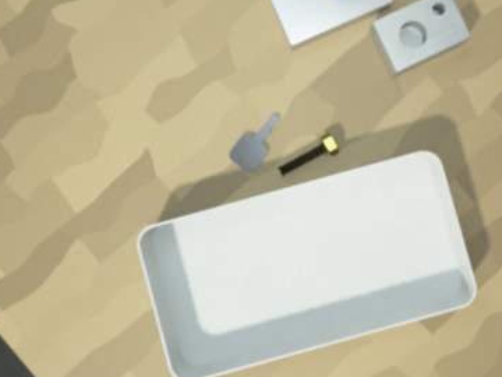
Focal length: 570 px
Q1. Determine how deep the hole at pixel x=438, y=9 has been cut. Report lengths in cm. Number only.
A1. 1.8

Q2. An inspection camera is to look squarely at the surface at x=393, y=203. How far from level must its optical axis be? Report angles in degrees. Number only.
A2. 90

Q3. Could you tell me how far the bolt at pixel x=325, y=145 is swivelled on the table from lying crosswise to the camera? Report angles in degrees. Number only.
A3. 29

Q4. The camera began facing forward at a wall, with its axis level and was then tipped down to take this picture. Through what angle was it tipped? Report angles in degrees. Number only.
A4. 84

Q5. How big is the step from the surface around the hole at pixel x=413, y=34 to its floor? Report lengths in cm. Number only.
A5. 1.6

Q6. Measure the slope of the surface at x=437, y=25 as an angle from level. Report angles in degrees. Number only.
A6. 0

